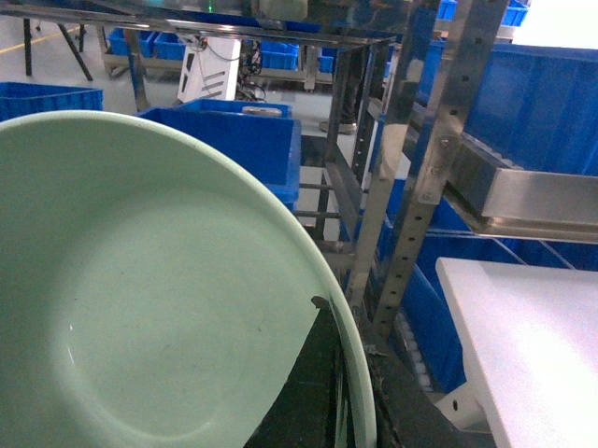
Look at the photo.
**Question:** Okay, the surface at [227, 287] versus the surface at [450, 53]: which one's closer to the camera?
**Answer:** surface at [227, 287]

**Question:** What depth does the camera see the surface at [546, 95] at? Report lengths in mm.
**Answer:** 520

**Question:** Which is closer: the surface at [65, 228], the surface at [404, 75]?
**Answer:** surface at [65, 228]

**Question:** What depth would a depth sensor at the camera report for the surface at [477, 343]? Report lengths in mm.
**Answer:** 488

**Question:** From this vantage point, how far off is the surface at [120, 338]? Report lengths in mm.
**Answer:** 118

